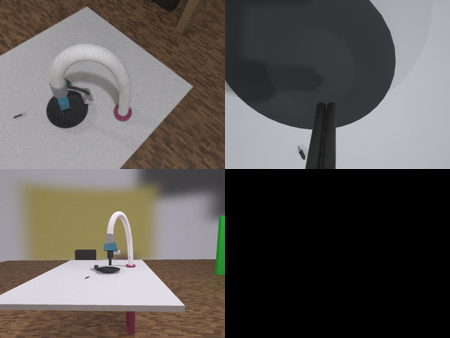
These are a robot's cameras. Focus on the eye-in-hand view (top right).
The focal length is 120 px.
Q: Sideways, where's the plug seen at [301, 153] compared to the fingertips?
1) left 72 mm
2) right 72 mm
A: 1
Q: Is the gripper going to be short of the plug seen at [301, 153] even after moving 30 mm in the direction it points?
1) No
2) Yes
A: 2
